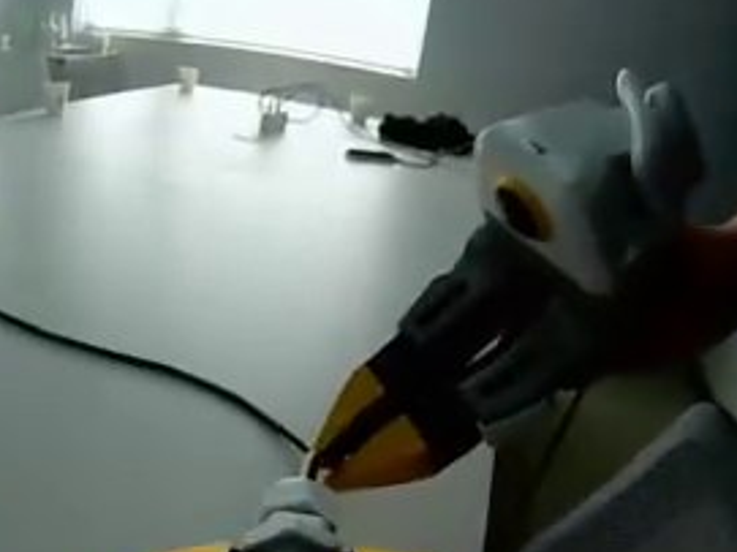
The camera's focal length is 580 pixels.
Point (512, 142) appears at a camera distance of 196 mm.
Point (50, 240) appears at a camera distance of 625 mm.
Point (101, 161) appears at a camera distance of 961 mm.
Point (382, 96) appears at a camera distance of 2411 mm.
Point (732, 368) appears at a camera distance of 1993 mm.
